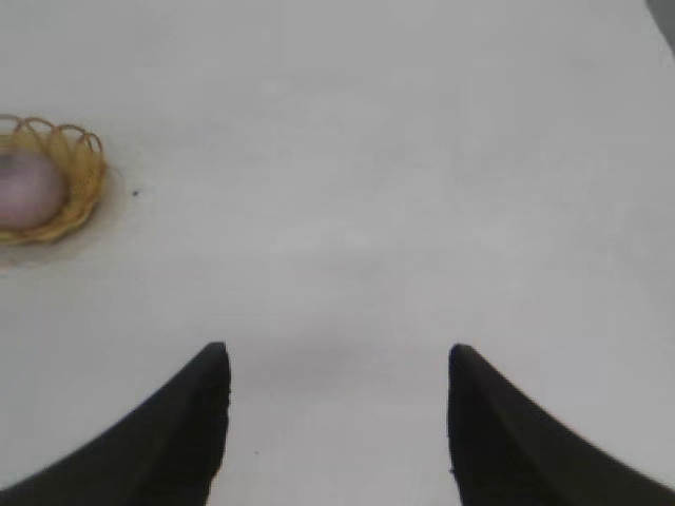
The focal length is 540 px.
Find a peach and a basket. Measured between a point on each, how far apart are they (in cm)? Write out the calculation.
Peach: pixel (26, 189), depth: about 37.8 cm
Basket: pixel (79, 158), depth: about 43.5 cm
Gap in the image plane: about 3.1 cm
Depth gap = 43.5 - 37.8 = 5.7 cm
Straight-line distance = sqrt(gap in the image plane^2 + depth gap^2) = sqrt(3.1^2 + 5.7^2) = 6.5 cm
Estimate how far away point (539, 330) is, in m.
0.34
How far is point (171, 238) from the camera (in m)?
0.40
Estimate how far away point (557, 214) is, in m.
0.39
